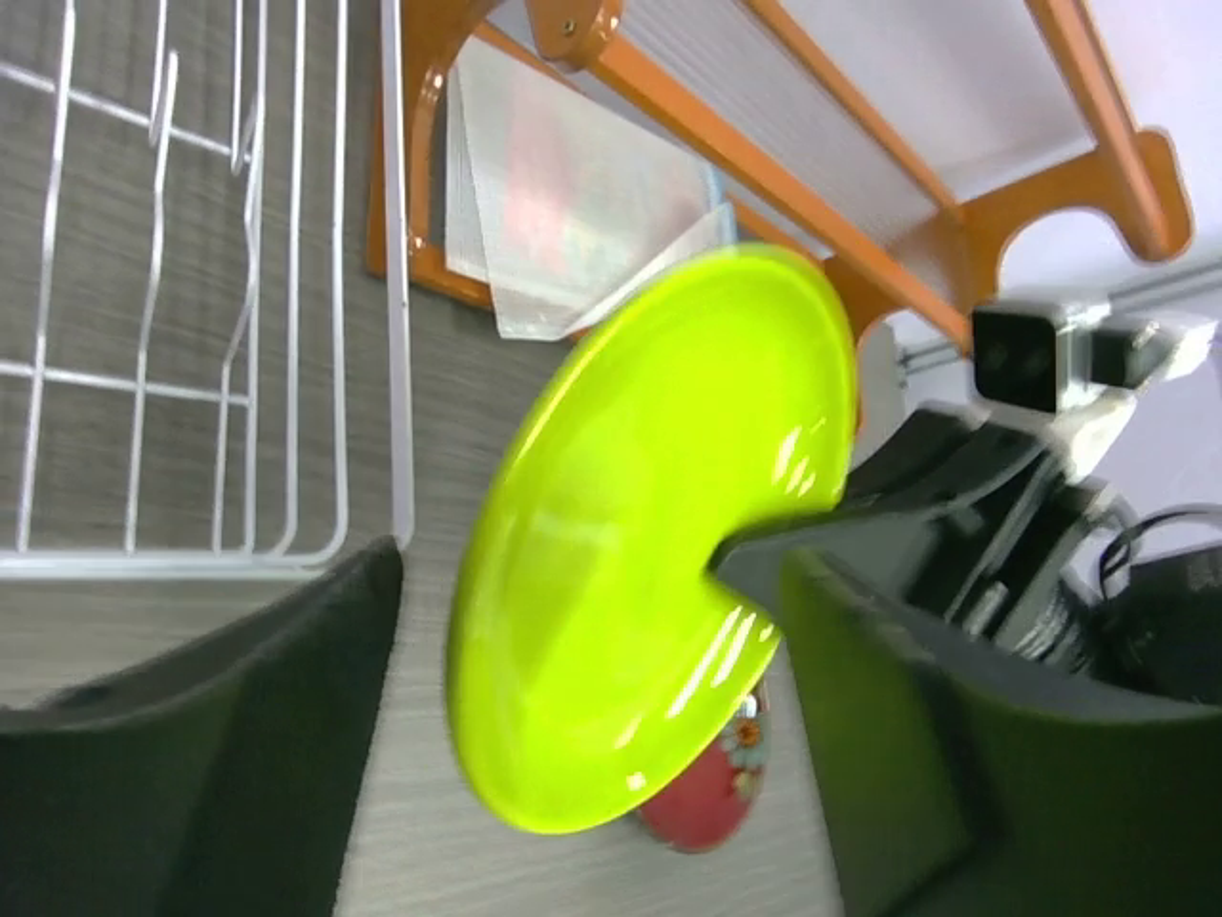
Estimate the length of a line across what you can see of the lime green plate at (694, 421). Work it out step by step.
Actual span ≈ 14.2 cm
Edge pixels: (524, 827), (766, 249)
Span in pixels = sqrt((766 - 524)^2 + (827 - 249)^2) = 627 px
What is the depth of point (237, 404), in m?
0.32
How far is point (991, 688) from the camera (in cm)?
7.4
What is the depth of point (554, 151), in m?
0.45
